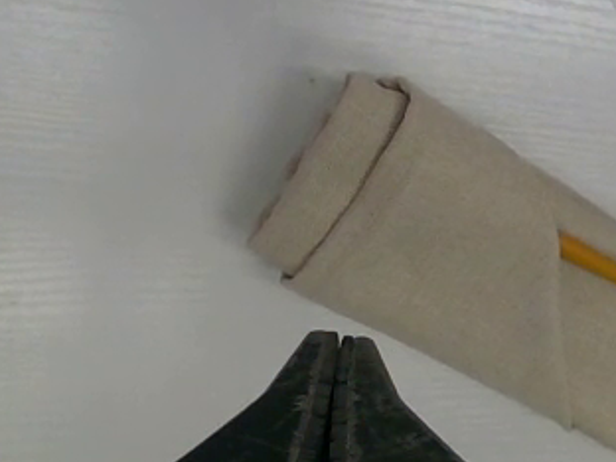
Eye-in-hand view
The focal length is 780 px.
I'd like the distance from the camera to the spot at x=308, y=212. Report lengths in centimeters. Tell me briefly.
The depth at the spot at x=308, y=212 is 26.6 cm.
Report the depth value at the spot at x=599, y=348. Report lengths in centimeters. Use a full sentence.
Seen from the camera, the spot at x=599, y=348 lies at a depth of 31.2 cm.
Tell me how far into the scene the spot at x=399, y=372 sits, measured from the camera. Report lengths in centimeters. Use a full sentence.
In camera coordinates, the spot at x=399, y=372 has a depth of 32.1 cm.
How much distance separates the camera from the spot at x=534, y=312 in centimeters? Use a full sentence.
The spot at x=534, y=312 lies at roughly 28.7 cm from the camera.
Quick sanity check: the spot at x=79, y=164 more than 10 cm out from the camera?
Yep.
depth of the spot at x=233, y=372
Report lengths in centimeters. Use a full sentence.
The estimated depth of the spot at x=233, y=372 from the camera is 30.7 cm.
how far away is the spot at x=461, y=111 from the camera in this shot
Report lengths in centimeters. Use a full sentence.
The distance between the camera and the spot at x=461, y=111 comes out to 29.2 cm.
